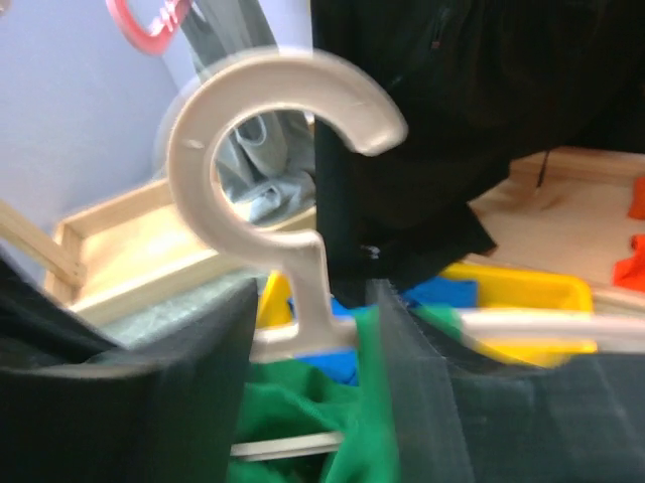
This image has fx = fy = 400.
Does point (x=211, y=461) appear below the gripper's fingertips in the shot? Yep.
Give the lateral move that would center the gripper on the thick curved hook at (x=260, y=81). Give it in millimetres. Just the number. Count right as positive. -15
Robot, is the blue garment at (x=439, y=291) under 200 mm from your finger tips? Nope.
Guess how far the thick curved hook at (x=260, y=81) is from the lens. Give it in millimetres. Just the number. 112
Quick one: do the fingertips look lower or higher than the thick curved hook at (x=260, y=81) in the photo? Lower.
